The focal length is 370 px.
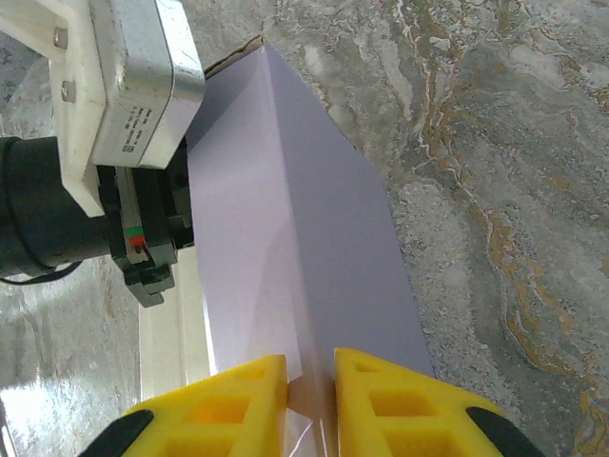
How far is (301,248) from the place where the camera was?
10.3 centimetres

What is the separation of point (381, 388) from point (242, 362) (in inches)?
1.83

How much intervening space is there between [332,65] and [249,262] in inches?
8.98

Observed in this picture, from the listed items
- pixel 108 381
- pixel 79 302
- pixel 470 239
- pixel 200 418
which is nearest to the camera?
pixel 200 418

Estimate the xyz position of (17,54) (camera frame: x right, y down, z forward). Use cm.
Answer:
(-43.1, -26.0, 55.0)

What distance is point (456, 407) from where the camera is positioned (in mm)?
63

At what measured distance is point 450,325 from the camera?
208mm

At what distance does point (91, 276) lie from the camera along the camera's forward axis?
35.8 cm

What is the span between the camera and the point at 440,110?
24.0cm

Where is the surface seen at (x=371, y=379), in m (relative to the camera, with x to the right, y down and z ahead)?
(0.013, 0.030, 0.075)

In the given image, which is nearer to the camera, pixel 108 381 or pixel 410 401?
pixel 410 401

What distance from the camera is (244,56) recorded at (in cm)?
13.2

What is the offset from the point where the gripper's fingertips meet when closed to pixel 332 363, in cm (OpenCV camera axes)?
(0.6, 0.0, 0.3)

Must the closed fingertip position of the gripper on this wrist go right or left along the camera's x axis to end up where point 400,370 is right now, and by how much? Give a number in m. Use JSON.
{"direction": "right", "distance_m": 0.019}

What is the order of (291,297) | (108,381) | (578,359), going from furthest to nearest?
1. (108,381)
2. (578,359)
3. (291,297)

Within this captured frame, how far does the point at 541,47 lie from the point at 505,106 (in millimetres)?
41

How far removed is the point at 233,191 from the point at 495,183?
6.49 inches

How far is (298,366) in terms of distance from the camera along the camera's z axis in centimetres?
9.3

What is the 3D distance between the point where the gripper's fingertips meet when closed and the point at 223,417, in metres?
0.027

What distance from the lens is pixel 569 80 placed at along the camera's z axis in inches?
8.27

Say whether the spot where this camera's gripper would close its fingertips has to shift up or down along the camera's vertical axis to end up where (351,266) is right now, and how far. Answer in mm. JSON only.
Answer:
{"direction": "up", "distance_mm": 22}

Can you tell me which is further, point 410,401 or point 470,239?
point 470,239

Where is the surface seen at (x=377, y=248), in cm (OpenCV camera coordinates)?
(3.3, 0.9, 17.3)

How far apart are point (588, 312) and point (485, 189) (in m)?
0.081

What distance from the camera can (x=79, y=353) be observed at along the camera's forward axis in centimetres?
34.1

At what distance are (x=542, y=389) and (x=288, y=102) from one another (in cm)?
18.3

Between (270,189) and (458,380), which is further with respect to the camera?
(458,380)
